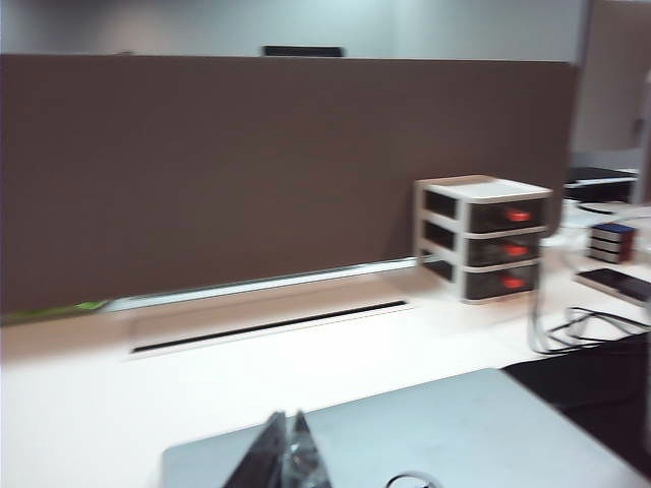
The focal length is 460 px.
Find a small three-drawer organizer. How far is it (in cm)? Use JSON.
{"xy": [483, 236], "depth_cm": 63.5}
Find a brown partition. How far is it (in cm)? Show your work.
Location: (254, 173)
Edge pixels: (287, 58), (287, 273)
Span in pixels = 273 - 58 = 215 px
Actual span ≈ 31.7 cm
Depth = focal length × actual span / span in pixels = 460 × 31.7 / 215 = 67.8 cm
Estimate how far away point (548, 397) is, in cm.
43.9
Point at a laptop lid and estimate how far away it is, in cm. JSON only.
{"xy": [487, 428], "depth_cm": 38.1}
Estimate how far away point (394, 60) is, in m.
0.681
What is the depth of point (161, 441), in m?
0.401
